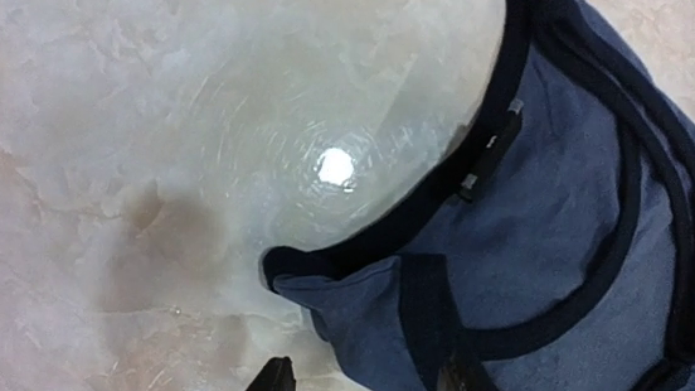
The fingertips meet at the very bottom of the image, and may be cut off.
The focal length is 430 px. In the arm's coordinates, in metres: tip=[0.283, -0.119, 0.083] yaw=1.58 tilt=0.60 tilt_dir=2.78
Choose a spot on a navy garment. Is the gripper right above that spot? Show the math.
Navy garment: pixel (596, 270)
Spot straight below the gripper: (322, 311)
Error right in the picture ~ 0.146 m
Error up in the picture ~ 0.007 m
Picture right, in the arm's axes = (cos(yaw), sin(yaw)) = (cos(1.58), sin(1.58)) = (-0.009, 1.000)
Picture up, in the arm's axes = (-sin(yaw), cos(yaw)) = (-1.000, -0.009)
Move = error right * picture right + error up * picture up = 0.146 * (-0.009, 1.000) + 0.007 * (-1.000, -0.009) = (-0.008, 0.146) m
Goal = tip + move = (0.283, -0.119) + (-0.008, 0.146) = (0.275, 0.027) m
Length of the move = sqrt((-0.008)**2 + 0.146**2) = 0.146 m
Lined up (within 0.02 m)? 0.146 >= 0.02, so no
